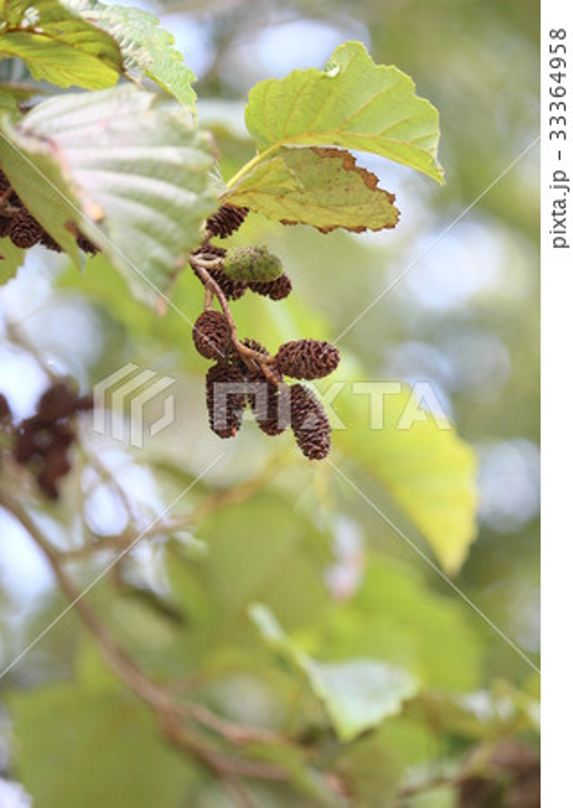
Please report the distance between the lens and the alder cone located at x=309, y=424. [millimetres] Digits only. 390
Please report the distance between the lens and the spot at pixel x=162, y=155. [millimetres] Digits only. 347
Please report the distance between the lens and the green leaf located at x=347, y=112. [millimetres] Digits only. 391
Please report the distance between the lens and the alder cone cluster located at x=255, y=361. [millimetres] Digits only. 388
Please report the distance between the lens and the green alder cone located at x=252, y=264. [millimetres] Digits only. 377
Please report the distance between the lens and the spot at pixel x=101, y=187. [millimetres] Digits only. 342
